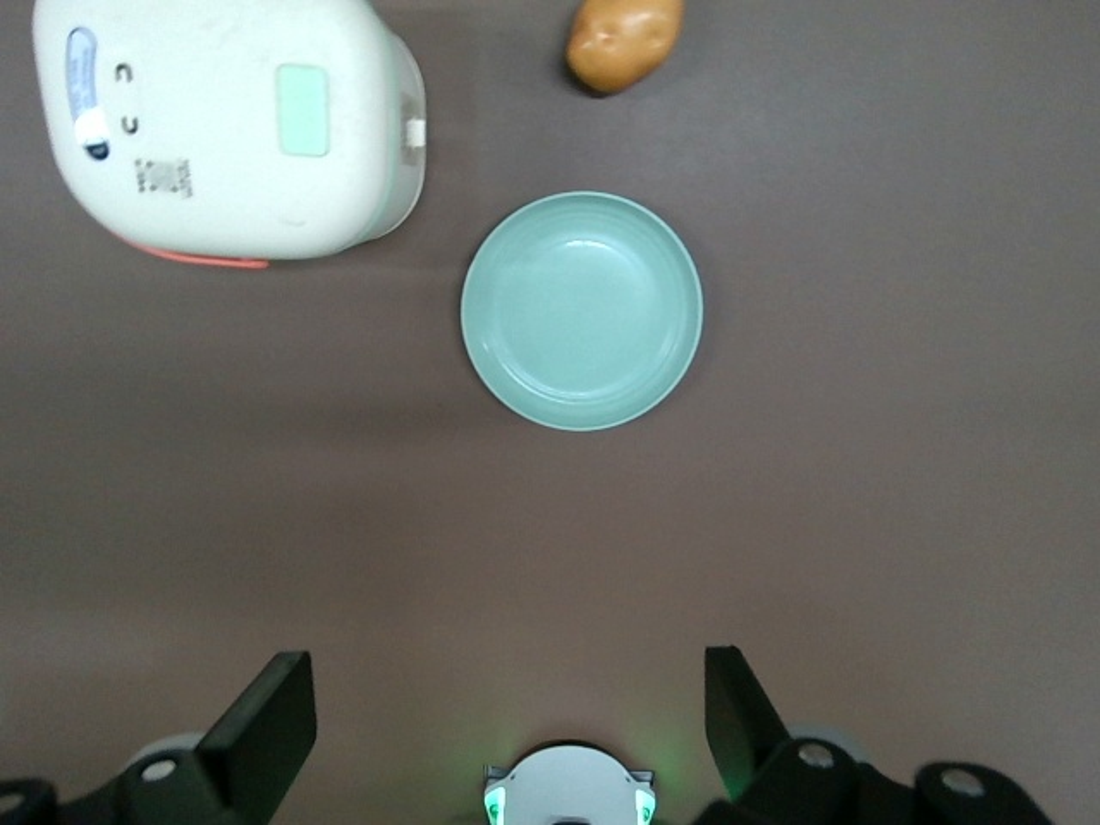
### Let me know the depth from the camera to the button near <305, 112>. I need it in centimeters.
About 35.1 cm.

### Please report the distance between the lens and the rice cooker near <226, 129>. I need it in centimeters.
About 35.3 cm.

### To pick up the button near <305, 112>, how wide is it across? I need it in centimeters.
About 2.6 cm.

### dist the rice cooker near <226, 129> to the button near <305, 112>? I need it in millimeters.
About 44 mm.

